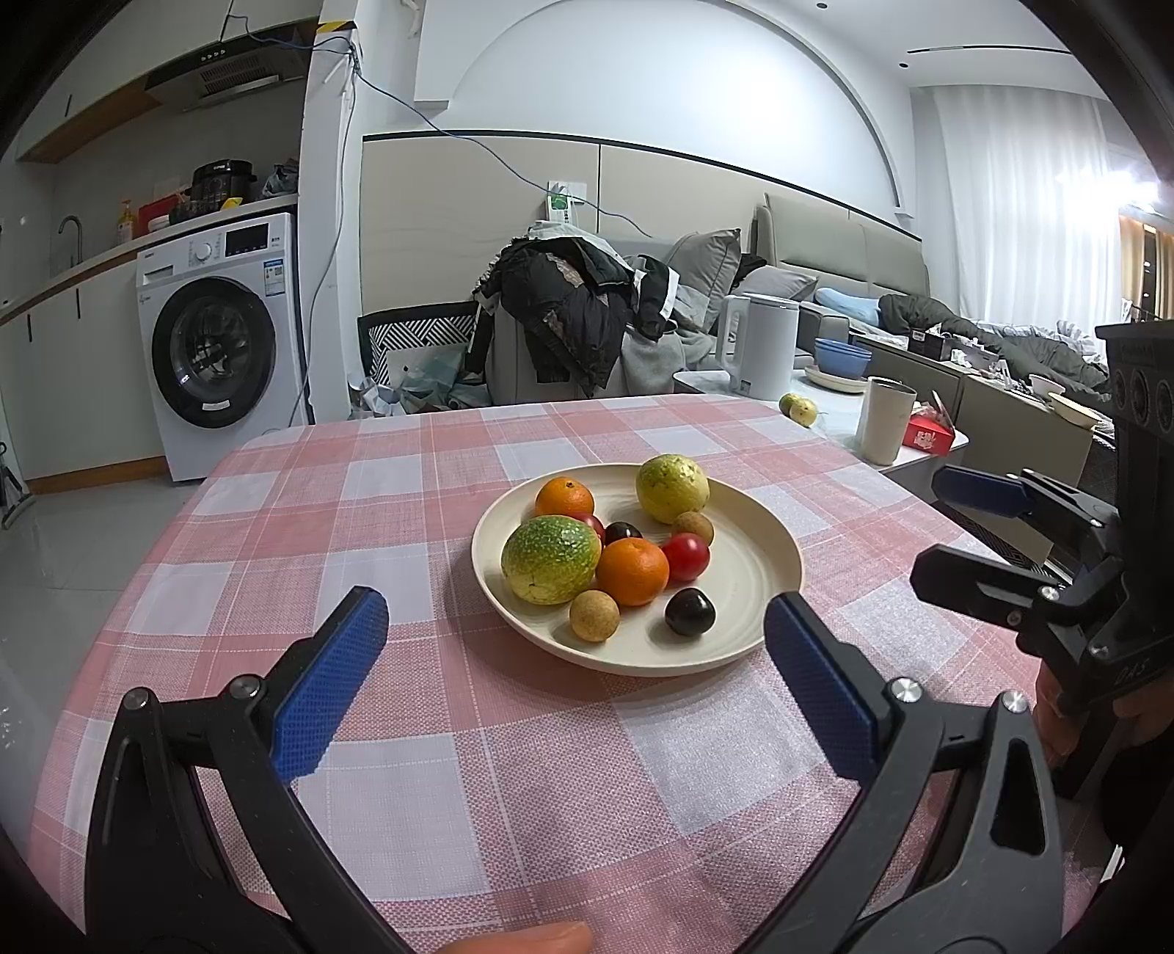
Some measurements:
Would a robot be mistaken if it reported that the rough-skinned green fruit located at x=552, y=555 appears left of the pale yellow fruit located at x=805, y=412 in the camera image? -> no
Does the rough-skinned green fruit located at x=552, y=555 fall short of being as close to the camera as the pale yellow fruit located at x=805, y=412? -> no
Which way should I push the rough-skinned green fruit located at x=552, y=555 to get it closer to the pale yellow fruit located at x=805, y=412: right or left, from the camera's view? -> right
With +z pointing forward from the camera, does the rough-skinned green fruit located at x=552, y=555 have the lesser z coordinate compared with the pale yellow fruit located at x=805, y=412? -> yes
